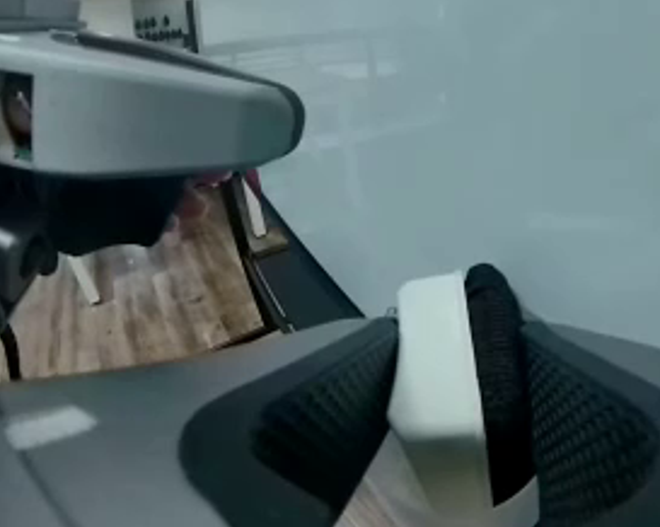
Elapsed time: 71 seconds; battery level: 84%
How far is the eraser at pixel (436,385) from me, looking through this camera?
10.9 cm
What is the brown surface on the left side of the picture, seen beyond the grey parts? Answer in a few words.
A wood-look floor
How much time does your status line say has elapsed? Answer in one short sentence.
The elapsed time is 71 seconds.
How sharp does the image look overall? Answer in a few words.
Soft and somewhat blurry
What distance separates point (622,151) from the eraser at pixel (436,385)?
8.5 cm
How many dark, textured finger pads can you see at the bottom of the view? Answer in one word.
Two
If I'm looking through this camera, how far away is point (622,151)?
6.5 cm
